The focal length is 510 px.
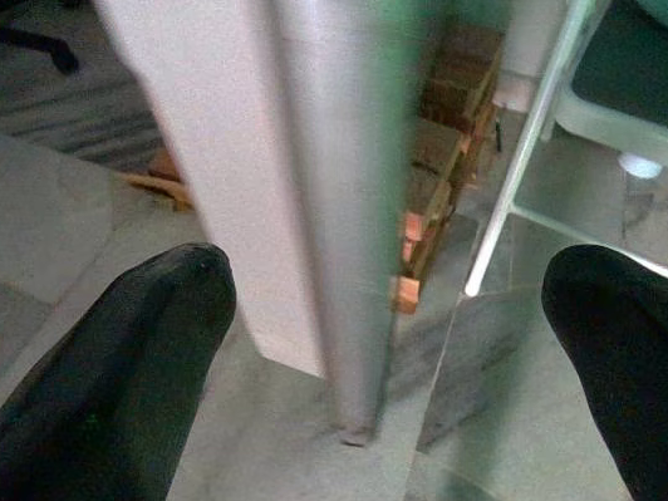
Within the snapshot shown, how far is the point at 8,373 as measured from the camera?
2.689 feet

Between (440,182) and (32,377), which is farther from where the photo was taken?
(440,182)

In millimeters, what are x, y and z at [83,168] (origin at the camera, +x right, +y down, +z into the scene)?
(-488, -160, 1017)

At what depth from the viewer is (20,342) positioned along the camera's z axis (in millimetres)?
844

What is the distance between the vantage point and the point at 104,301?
74mm

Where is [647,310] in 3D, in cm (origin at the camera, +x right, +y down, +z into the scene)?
(4.5, 0.9, 7.1)

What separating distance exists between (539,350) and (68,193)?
2.891 feet

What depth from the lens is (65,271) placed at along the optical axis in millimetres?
897

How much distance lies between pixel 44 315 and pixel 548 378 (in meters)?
0.806

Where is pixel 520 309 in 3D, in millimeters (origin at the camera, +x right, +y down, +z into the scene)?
(299, 95, 808)

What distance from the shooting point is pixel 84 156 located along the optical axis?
103.6 centimetres

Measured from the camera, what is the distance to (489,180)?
3.128 feet

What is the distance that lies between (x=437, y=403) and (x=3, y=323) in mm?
709

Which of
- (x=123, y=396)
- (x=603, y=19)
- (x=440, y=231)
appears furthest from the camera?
(x=440, y=231)

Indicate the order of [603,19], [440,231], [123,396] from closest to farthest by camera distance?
[123,396], [603,19], [440,231]

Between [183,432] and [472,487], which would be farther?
[472,487]

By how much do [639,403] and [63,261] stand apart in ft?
3.215

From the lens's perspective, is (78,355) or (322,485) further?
(322,485)

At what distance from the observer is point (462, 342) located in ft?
2.588

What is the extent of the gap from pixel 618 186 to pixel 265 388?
28.12 inches

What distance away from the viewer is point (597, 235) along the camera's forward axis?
0.859 metres

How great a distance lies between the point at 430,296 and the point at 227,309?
2.461ft

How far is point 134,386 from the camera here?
0.065 m
